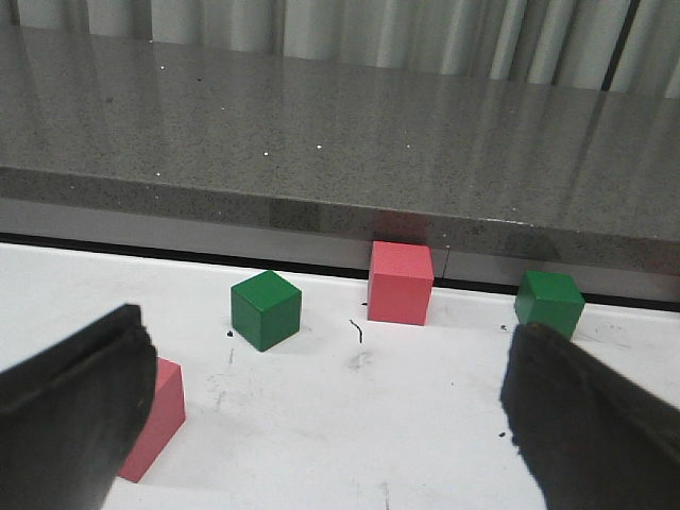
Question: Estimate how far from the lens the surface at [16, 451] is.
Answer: Maybe 0.064 meters.

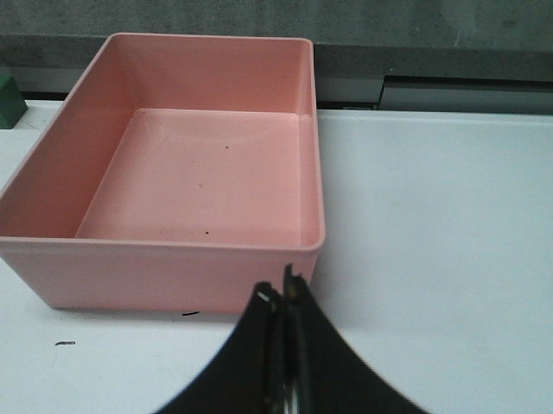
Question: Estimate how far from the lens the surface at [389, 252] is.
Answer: Maybe 0.416 meters.

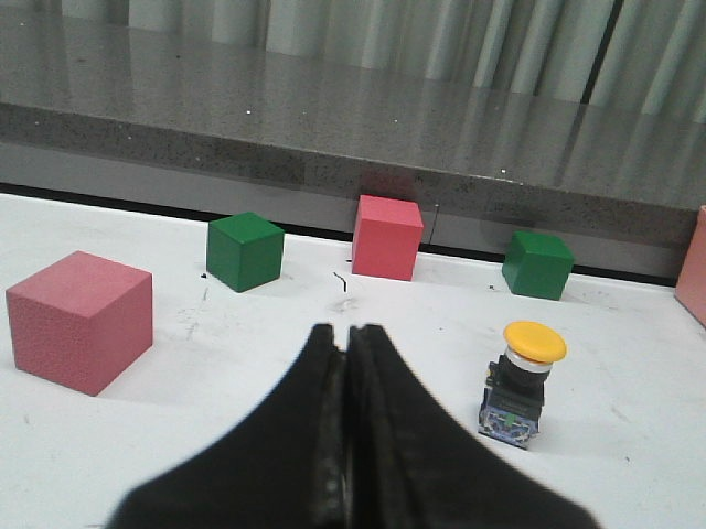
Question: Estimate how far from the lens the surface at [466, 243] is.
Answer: Maybe 0.594 meters.

